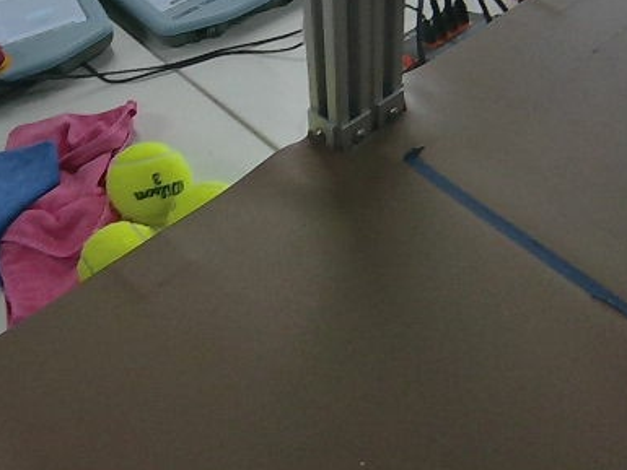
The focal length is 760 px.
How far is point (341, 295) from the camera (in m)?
0.433
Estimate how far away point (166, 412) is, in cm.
39.2
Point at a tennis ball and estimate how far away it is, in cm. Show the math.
Location: (111, 243)
Endpoints: (78, 263), (138, 224)
Size in pixels = sqrt((138 - 78)**2 + (263 - 224)**2) = 72 px
Physical size ~ 5.0 cm
Depth = focal length * physical size / size in pixels = 760 * 5.0 / 72 = 52.8 cm
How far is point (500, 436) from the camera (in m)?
0.370
